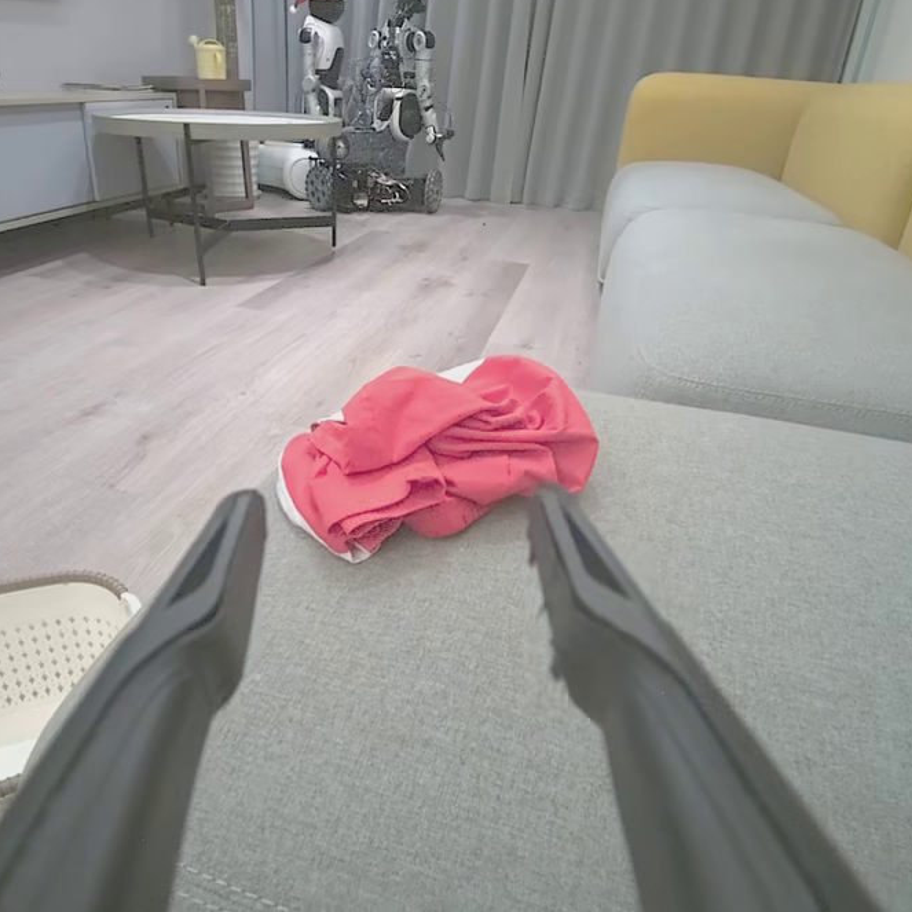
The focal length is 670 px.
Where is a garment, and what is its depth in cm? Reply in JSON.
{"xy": [443, 443], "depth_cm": 39.6}
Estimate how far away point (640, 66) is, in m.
3.294
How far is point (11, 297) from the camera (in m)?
1.882
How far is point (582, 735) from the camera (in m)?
0.275
